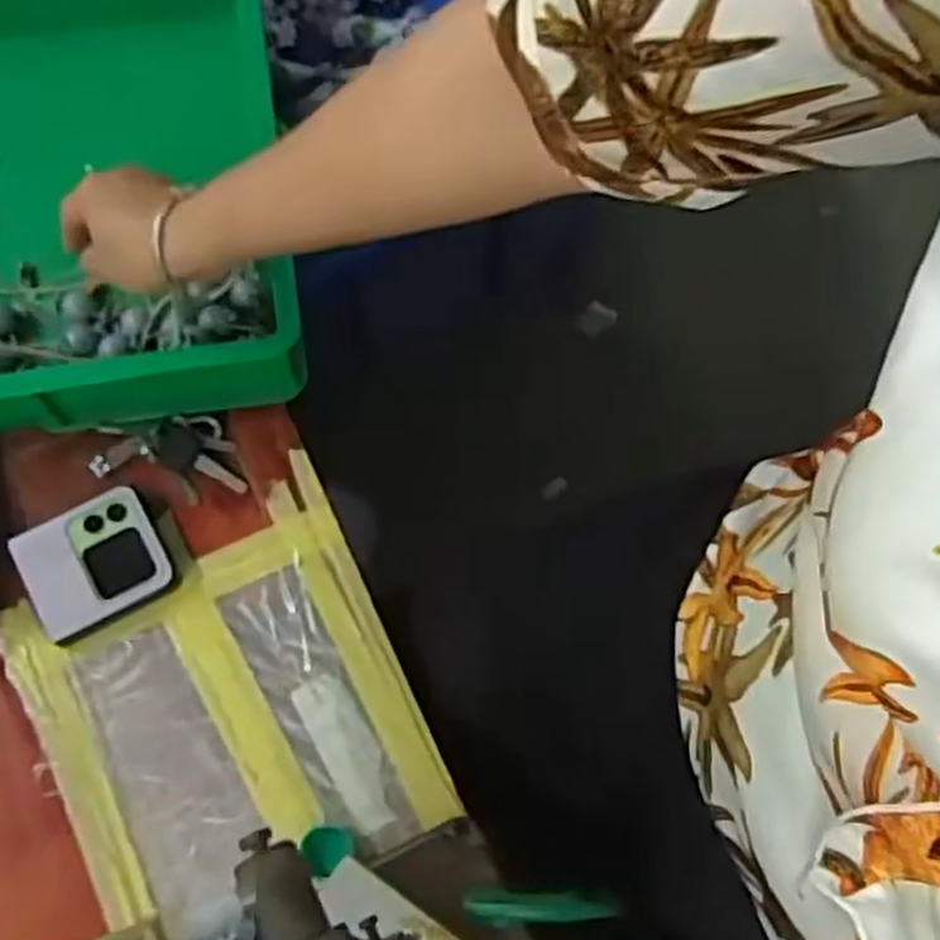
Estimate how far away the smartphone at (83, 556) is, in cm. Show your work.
Edge pixels: (27, 597), (161, 530)
Actual size across the view ≈ 9.6 cm
Size in pixels = sqrt((161 - 27)^2 + (597 - 530)^2) = 150 px
Focal length ≈ 940 px
Distance = focal length * actual size / size in pixels = 940 * 9.6 / 150 = 60.2 cm
